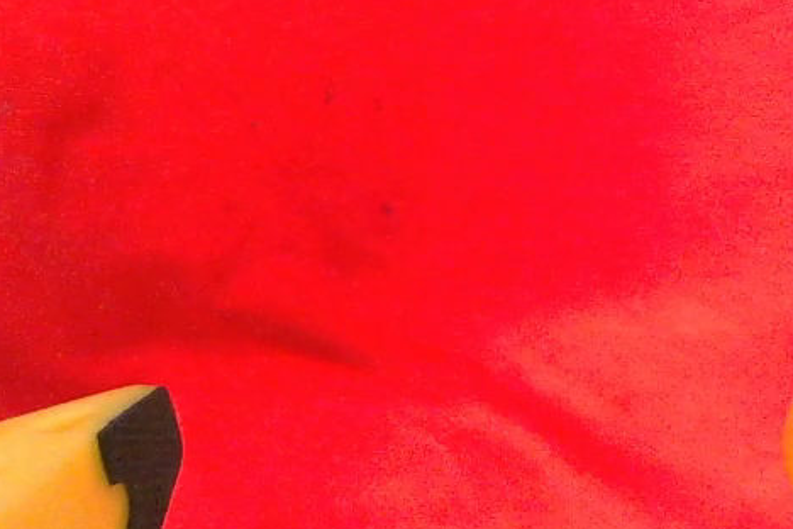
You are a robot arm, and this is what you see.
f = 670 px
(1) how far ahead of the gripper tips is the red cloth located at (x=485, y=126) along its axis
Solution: 6.6 cm.
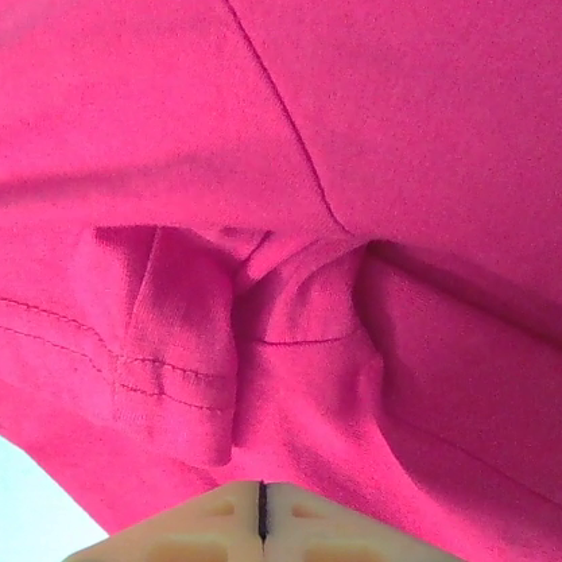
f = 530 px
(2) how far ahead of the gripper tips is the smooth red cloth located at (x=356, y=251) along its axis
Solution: 2.6 cm.
